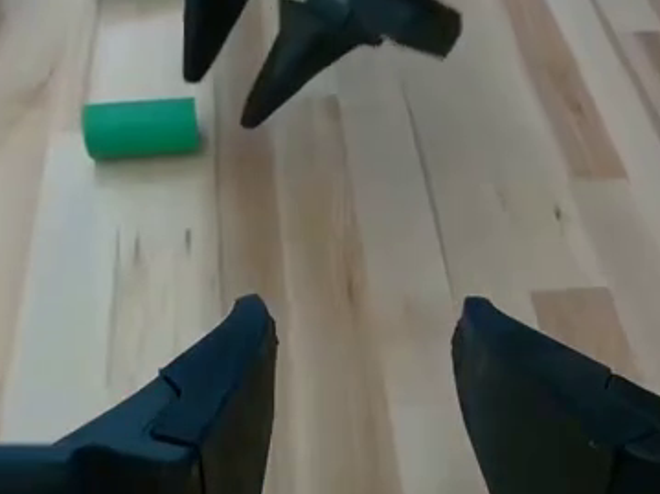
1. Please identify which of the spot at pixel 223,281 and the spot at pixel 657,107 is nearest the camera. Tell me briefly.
The spot at pixel 223,281 sits closer.
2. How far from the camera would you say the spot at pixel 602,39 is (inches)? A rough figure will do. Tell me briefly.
Somewhere near 17 inches.
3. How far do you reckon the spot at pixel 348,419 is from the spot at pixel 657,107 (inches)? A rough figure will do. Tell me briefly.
roughly 12 inches
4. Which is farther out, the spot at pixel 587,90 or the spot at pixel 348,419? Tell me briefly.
Looks like the spot at pixel 587,90.
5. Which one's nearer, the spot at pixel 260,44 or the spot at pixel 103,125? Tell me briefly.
The spot at pixel 103,125 is in front.
